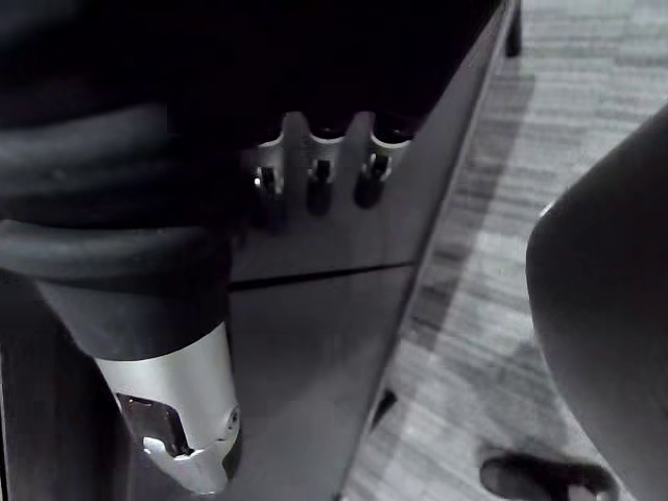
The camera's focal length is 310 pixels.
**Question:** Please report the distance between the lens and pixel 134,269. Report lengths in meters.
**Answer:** 0.062

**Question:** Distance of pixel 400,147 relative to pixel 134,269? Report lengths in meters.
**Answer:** 0.105

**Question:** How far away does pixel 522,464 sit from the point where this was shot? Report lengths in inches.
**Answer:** 21.2

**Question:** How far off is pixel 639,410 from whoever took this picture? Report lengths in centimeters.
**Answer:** 14.5

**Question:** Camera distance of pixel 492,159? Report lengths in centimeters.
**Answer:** 53.4

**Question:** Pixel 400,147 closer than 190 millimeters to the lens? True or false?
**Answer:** true

